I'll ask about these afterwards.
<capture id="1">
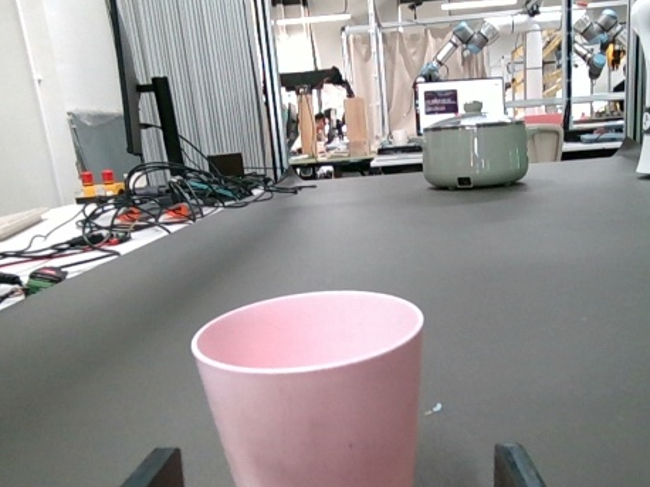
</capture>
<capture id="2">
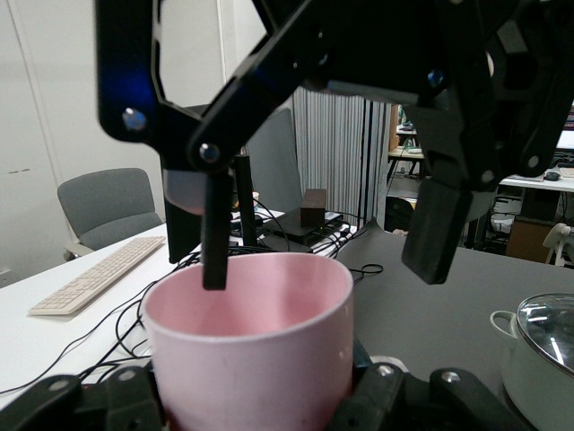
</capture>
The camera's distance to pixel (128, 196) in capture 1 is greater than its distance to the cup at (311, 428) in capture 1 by 122.9 centimeters.
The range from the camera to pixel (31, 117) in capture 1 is 263.4 centimeters.
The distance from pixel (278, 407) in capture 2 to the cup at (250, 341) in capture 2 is 2.3 centimeters.
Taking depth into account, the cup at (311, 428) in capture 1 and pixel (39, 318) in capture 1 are 46.4 centimeters apart.
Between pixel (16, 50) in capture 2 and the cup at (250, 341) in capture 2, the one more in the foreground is the cup at (250, 341) in capture 2.
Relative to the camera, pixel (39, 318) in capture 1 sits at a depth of 53.6 centimeters.
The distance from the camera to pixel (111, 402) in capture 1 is 33.4 centimeters.
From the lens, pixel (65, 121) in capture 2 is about 200.5 centimeters away.
